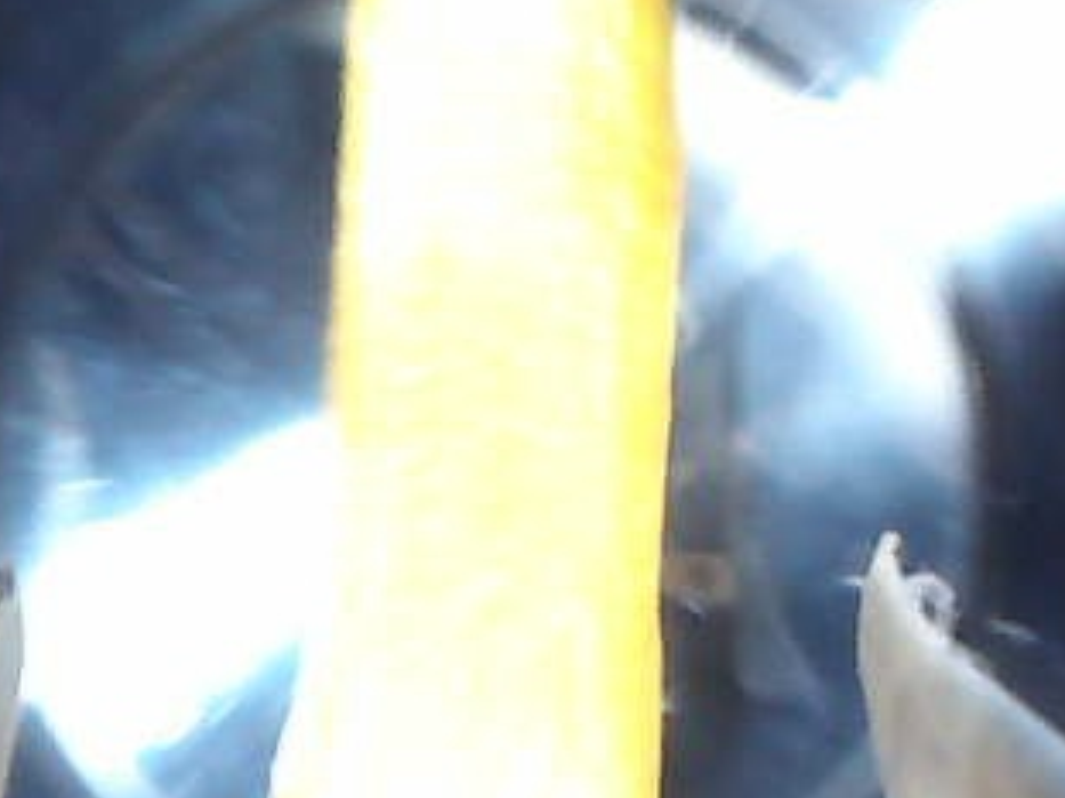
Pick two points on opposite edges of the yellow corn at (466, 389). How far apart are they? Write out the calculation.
Actual span: about 3.9 cm
Edge pixels: (328, 377), (669, 409)
Span in the image = sqrt((669 - 328)^2 + (409 - 377)^2) = 342 px
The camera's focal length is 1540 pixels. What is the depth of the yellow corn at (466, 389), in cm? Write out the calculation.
Distance from the camera = focal length * actual span / span in the image = 1540 * 3.9 / 342 = 17.6 cm
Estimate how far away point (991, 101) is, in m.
0.213
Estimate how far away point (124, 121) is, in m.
0.214
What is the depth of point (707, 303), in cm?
21.6
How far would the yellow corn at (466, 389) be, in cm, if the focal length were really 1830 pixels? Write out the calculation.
Distance from the camera = focal length * actual span / span in the image = 1830 * 3.9 / 342 = 20.9 cm
